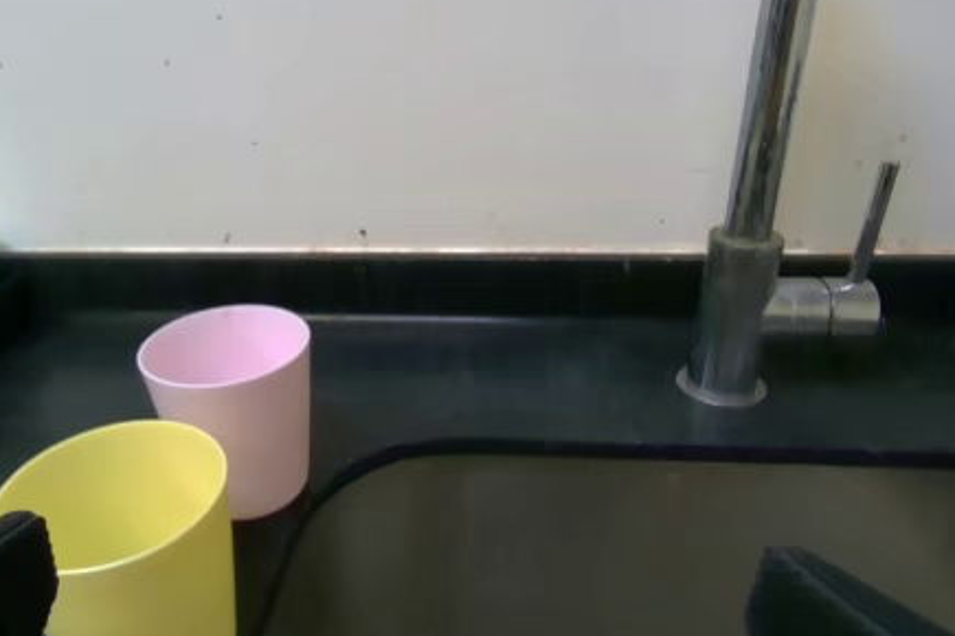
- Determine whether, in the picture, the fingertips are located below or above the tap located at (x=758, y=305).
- below
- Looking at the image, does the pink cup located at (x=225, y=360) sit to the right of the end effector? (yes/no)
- no
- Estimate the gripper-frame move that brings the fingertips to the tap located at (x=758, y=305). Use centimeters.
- 18.5 centimeters to the right, 9.9 centimeters down, 27.2 centimeters forward
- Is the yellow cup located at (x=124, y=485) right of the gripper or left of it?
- left
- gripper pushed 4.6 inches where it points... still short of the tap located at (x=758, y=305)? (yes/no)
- yes
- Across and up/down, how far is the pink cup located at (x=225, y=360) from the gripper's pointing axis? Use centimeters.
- 9.0 centimeters to the left, 10.8 centimeters down
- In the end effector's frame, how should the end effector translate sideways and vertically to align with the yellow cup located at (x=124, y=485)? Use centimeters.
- 10.4 centimeters to the left, 10.3 centimeters down
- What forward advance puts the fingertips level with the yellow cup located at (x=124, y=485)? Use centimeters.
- around 13.1 centimeters
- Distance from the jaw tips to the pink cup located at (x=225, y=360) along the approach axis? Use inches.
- around 8.9 inches
